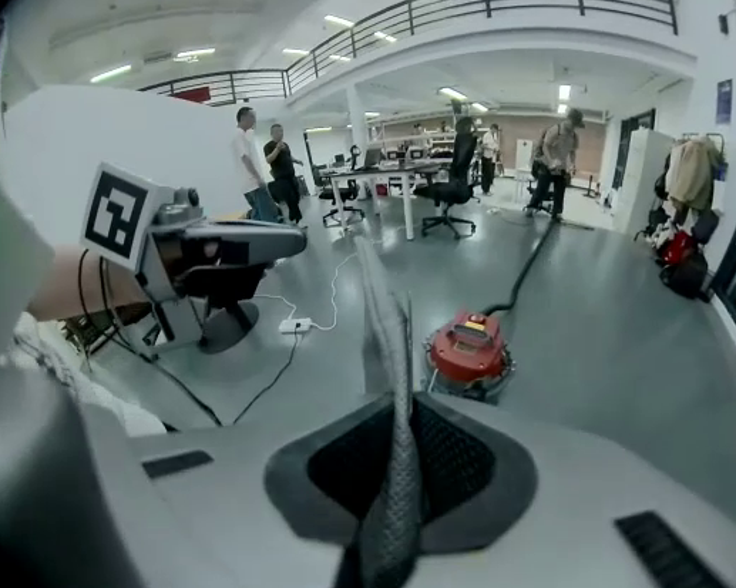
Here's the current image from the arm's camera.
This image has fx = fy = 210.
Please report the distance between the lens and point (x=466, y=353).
About 57.2 cm
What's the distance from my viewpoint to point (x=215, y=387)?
About 117.6 cm
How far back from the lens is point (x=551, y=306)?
About 112.7 cm
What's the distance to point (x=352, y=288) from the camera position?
About 177.3 cm
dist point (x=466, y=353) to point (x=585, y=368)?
About 88.1 cm
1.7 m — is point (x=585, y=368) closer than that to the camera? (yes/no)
Yes
